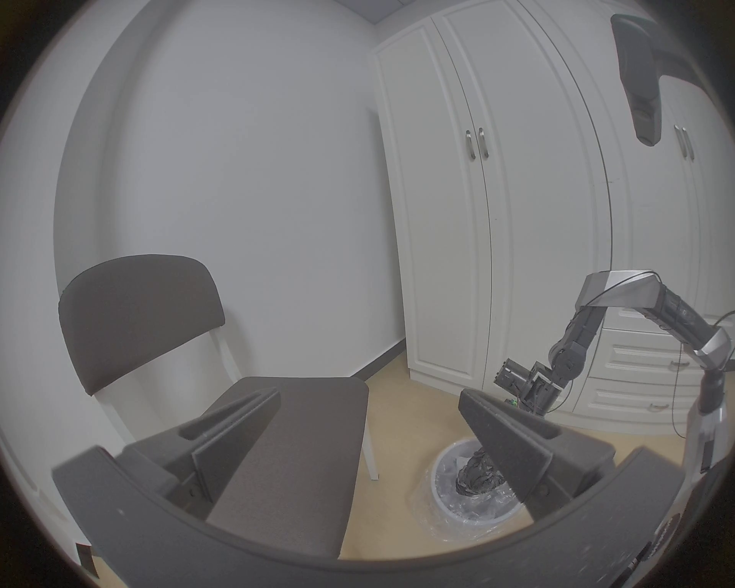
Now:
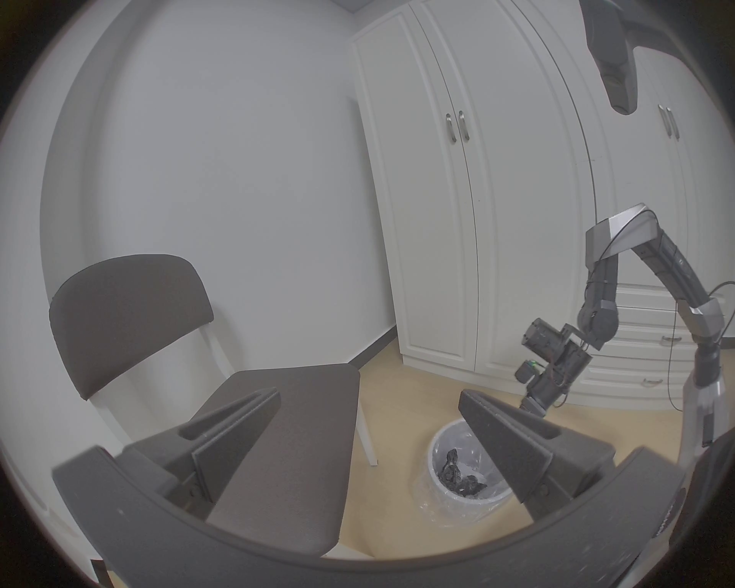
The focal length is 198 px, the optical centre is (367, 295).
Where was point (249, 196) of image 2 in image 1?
[267, 203]
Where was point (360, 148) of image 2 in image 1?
[378, 160]
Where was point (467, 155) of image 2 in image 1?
[486, 173]
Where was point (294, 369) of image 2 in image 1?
[302, 379]
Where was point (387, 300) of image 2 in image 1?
[397, 313]
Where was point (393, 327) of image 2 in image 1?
[401, 341]
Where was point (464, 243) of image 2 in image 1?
[478, 261]
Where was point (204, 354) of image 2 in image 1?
[212, 356]
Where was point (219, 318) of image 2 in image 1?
[230, 322]
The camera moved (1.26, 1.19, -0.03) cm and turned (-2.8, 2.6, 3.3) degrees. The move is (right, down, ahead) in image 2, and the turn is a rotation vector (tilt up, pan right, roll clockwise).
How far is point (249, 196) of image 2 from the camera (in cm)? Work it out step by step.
In image 1: (267, 203)
Lens distortion: too large to triangulate
Depth ≈ 60.2 cm
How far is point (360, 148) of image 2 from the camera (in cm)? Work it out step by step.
In image 1: (378, 160)
Lens distortion: too large to triangulate
Depth ≈ 99.2 cm
